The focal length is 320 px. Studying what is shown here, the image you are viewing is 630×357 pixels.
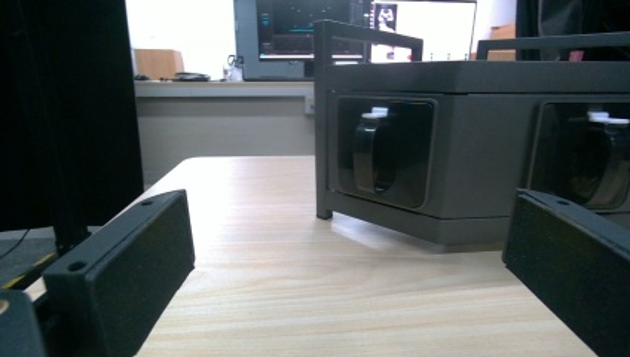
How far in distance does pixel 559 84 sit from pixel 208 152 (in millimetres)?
1586

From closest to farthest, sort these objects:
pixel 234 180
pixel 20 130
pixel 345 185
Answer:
pixel 345 185 → pixel 234 180 → pixel 20 130

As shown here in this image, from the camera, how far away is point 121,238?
0.07 m

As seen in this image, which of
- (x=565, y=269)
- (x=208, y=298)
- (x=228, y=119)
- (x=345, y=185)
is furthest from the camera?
(x=228, y=119)

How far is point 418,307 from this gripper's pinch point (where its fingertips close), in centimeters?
8.9

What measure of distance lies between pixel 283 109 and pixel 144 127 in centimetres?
65.8

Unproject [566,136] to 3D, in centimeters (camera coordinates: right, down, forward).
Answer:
(15.1, -2.6, 19.2)

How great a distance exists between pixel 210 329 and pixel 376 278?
9.4 cm

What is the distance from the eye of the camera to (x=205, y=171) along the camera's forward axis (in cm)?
41.1

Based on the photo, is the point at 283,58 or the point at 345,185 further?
the point at 283,58

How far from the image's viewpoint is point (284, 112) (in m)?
1.61

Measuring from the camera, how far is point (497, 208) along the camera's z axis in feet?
0.67

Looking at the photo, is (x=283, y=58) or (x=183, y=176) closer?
(x=183, y=176)

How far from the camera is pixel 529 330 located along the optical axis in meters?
0.15

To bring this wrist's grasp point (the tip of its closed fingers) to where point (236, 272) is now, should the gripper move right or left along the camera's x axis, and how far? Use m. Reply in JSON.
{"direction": "left", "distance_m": 0.056}

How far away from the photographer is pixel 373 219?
235mm

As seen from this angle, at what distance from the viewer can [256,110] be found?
158.6 cm

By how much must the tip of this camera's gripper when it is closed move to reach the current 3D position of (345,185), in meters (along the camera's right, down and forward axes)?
(0.013, -0.003, 0.127)

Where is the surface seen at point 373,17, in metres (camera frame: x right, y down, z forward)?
(0.327, -0.903, 1.794)

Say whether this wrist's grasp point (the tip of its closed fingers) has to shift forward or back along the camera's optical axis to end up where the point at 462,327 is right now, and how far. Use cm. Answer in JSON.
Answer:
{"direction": "forward", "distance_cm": 3.7}

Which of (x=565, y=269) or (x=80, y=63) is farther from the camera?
(x=80, y=63)

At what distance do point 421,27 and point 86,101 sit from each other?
1.66 metres

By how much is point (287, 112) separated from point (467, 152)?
58.01 inches

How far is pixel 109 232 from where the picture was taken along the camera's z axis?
69 mm

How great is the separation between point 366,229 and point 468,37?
1.95 m

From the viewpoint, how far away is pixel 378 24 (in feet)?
5.91

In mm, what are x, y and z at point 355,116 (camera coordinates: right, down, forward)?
(28, -43, 222)
